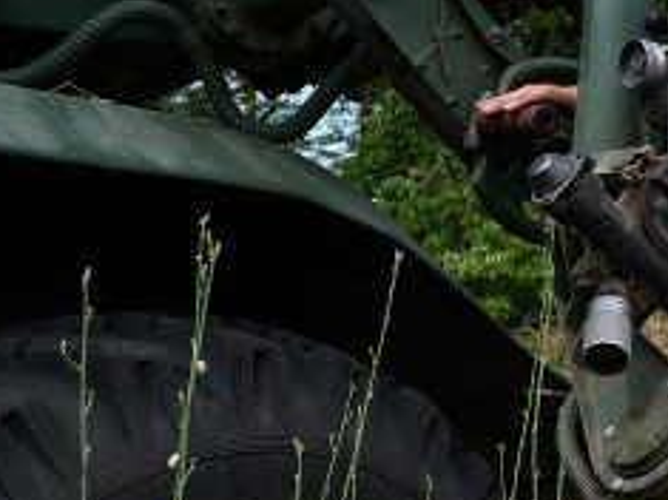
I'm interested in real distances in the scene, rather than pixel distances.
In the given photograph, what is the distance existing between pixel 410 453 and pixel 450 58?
2.71 feet

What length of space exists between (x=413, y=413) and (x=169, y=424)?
461 millimetres

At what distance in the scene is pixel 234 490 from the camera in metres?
2.54

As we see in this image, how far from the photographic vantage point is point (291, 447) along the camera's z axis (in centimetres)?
259

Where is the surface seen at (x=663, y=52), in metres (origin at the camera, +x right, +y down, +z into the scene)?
(0.50, -0.30, 2.66)

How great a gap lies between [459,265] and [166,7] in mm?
8696

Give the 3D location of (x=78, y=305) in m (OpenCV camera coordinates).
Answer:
(-0.42, 0.09, 3.01)

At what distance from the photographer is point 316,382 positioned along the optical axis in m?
2.69

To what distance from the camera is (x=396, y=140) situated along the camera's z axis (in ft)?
43.8

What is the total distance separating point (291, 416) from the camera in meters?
2.62

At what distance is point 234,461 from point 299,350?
0.26m

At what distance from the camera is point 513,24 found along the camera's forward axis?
11.6 feet

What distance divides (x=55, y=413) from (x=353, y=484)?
46 centimetres

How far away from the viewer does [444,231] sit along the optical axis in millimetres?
12448

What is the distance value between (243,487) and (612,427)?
0.53m

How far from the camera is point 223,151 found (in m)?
2.69

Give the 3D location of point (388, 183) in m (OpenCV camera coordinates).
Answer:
(0.39, -0.48, 12.87)

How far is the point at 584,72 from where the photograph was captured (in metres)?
2.84
